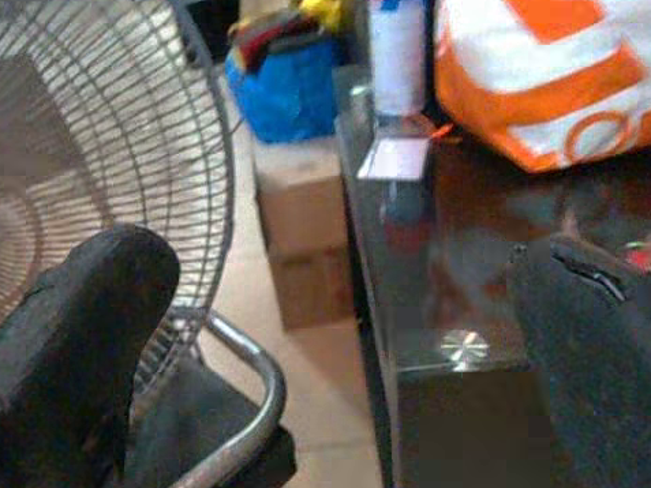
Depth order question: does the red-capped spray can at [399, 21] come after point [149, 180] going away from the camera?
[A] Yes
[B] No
A

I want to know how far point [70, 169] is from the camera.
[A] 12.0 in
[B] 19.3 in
A

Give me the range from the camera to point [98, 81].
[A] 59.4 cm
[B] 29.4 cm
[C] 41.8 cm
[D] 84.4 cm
B

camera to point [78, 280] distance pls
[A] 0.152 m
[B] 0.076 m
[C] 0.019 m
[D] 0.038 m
B

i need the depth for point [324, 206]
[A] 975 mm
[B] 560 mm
A

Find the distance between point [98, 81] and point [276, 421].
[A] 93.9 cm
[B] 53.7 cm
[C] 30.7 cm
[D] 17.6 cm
C

